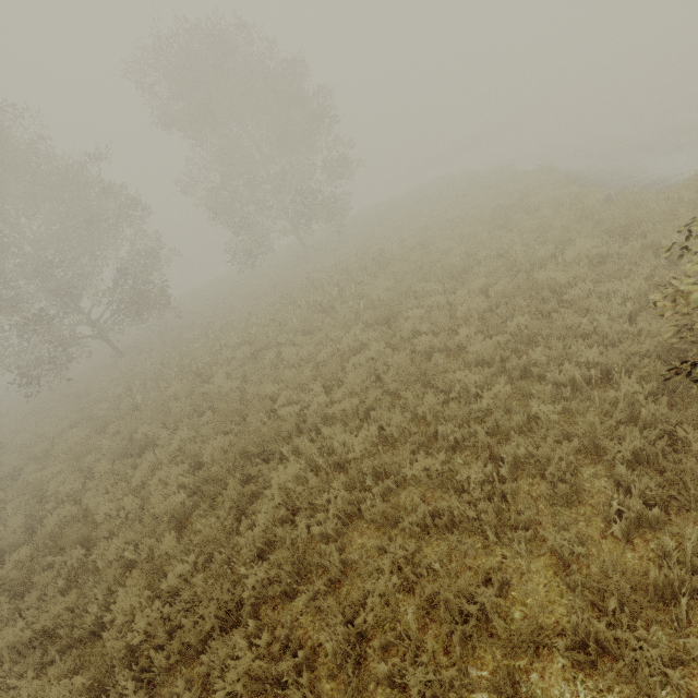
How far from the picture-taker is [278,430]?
689cm

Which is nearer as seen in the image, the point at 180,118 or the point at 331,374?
the point at 331,374

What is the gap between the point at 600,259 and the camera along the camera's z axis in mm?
7727

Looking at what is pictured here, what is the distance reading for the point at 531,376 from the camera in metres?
6.00

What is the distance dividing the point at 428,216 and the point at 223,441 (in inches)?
587

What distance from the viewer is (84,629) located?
17.1 feet

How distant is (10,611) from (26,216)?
66.6 feet

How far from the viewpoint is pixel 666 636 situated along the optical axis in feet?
9.20

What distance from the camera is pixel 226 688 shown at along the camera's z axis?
3648mm

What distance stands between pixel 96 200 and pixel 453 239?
17.7m

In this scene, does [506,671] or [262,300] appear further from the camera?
[262,300]

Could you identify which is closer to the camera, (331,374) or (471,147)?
(331,374)

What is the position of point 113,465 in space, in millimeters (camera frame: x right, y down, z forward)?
(-6408, 3167, 9516)

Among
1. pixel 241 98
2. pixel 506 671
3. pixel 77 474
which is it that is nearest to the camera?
pixel 506 671

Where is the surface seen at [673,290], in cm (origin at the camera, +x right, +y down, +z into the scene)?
(327, -59, 352)

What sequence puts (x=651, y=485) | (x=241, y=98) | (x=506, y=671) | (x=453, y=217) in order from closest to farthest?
(x=506, y=671)
(x=651, y=485)
(x=453, y=217)
(x=241, y=98)

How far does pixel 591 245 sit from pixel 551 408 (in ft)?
17.8

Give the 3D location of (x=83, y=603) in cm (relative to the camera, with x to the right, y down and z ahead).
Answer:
(-409, 392, 538)

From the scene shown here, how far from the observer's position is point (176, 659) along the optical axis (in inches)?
174

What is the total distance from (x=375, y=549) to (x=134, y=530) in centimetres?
484

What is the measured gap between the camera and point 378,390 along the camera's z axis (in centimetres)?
683
